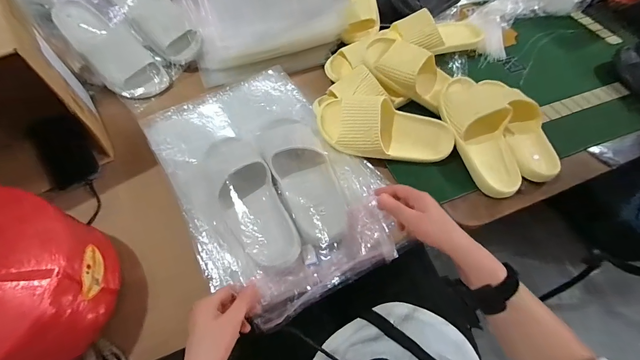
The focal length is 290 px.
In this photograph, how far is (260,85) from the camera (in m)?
0.667

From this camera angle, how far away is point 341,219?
502 mm

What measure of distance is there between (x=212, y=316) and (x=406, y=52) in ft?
1.893

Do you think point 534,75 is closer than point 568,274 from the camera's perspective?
Yes

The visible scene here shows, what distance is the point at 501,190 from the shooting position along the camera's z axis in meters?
0.516

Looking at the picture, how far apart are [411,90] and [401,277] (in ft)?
1.249

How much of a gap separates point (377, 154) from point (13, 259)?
54.2 cm

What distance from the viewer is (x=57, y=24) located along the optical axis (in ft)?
2.185

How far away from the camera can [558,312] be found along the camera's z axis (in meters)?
1.224

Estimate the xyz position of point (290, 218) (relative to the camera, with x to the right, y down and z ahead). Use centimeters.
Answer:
(-4.9, 6.4, 48.5)

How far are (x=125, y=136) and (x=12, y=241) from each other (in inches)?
12.60

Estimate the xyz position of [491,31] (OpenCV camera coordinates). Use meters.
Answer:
(0.464, -0.400, 0.793)

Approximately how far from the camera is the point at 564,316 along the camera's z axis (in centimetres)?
123.3

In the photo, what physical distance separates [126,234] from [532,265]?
142.2cm

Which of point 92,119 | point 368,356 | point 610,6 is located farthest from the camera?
point 610,6

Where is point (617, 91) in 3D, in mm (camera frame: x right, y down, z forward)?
(732, -218, 723)

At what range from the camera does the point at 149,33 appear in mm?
707

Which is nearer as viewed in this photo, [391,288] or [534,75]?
[391,288]

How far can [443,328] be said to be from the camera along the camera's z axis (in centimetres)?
51.6

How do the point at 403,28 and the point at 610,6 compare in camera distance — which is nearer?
the point at 403,28

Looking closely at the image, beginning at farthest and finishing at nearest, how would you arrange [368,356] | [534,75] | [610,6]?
1. [610,6]
2. [534,75]
3. [368,356]

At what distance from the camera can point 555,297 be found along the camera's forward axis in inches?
47.89

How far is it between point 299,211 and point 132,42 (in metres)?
0.552
